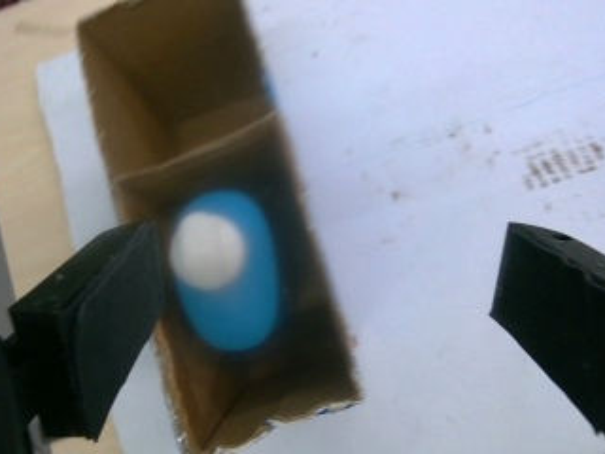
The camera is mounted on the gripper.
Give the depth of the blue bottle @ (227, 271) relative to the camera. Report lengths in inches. about 7.1 in
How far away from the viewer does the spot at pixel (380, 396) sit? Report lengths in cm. about 35.3 cm
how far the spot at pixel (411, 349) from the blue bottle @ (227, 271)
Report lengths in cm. about 23.3 cm
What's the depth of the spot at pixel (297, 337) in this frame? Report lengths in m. about 0.356 m
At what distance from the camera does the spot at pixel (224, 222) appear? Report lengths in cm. about 18.0 cm
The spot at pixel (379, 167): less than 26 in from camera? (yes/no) yes
